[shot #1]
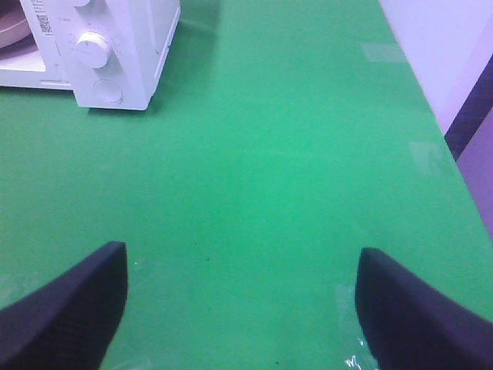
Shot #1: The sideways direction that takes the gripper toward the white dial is left.
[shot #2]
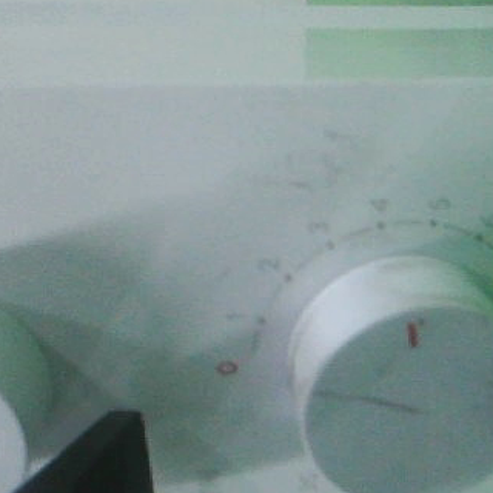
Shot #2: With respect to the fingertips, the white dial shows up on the right side of the frame.
